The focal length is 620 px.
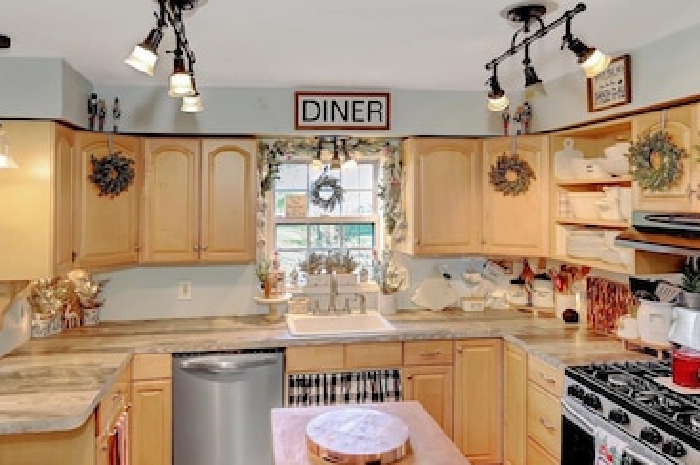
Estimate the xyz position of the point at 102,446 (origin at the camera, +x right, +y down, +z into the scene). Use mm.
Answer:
(-1099, 949, 2580)

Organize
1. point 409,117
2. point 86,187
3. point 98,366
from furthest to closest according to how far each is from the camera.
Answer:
point 409,117
point 86,187
point 98,366

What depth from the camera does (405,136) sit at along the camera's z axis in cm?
411

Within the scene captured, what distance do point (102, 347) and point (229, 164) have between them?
4.48ft

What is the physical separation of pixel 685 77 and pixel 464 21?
3.13ft

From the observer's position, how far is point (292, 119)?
12.8 feet

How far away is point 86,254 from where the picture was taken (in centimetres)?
339

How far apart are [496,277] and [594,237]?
1.14 metres

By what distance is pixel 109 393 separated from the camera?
108 inches

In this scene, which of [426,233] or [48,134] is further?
[426,233]

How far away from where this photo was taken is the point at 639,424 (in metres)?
2.28

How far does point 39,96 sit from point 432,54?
1.93 metres

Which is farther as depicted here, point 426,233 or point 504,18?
point 426,233

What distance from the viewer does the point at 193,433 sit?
333 centimetres

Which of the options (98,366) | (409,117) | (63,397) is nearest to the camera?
(63,397)

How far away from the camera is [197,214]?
3821mm

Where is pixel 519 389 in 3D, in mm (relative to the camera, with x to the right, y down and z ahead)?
(961, 903, 3486)

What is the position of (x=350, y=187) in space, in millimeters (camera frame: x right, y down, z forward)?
(-9, -307, 4471)

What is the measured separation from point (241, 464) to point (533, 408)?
5.46 feet

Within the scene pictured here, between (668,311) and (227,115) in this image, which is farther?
(227,115)

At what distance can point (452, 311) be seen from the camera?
4310mm

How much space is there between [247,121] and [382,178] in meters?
1.07

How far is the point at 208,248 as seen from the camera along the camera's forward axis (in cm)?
385
